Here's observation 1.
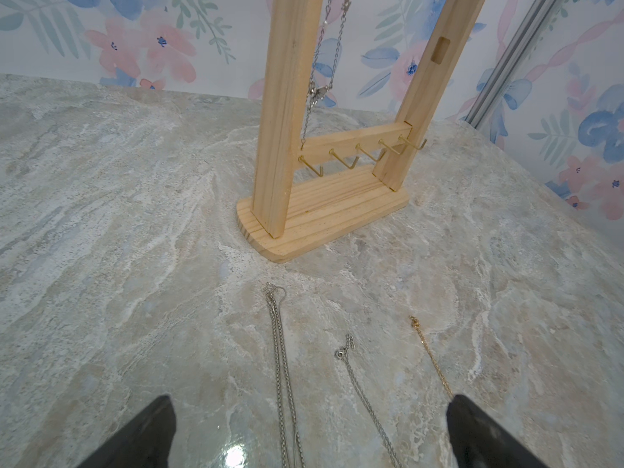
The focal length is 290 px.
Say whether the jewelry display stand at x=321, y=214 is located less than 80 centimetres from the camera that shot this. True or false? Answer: True.
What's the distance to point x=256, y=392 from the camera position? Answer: Somewhere near 20.3 centimetres.
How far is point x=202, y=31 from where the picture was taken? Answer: 46.3 centimetres.
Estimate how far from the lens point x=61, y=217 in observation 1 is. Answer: Roughly 26.4 centimetres from the viewpoint.
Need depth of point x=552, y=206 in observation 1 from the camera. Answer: Close to 53.4 centimetres.
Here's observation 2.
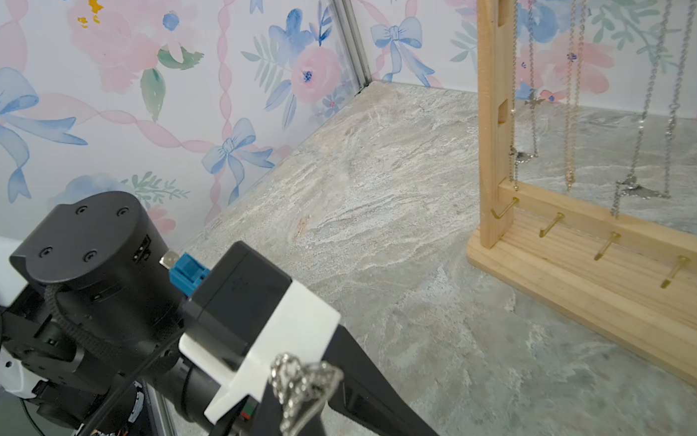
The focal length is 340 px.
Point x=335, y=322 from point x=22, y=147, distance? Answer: Close to 64.7 centimetres.
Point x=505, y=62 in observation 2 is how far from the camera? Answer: Looks like 30.9 centimetres.
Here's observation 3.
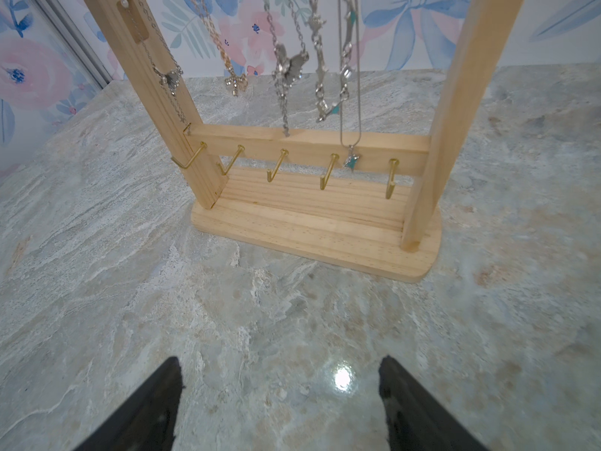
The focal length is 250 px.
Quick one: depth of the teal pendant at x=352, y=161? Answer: 18.5 centimetres from the camera.
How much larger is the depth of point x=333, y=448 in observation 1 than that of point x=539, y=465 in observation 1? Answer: 12.8 centimetres more distance.
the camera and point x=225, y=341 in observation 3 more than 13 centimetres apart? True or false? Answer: True.
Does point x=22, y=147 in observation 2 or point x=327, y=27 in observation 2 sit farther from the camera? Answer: That's point x=327, y=27 in observation 2.
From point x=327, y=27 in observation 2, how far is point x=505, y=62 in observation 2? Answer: My estimate is 58.5 centimetres.
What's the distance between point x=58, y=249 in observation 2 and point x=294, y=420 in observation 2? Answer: Best guess: 15.0 centimetres.
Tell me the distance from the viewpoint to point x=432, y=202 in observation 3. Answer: The camera is 17.8 centimetres from point x=432, y=202 in observation 3.
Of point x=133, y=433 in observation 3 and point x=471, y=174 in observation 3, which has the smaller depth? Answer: Point x=133, y=433 in observation 3 is in front.
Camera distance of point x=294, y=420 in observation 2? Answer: Point x=294, y=420 in observation 2 sits about 7.6 centimetres away.
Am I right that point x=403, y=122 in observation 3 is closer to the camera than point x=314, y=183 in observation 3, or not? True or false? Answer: False.
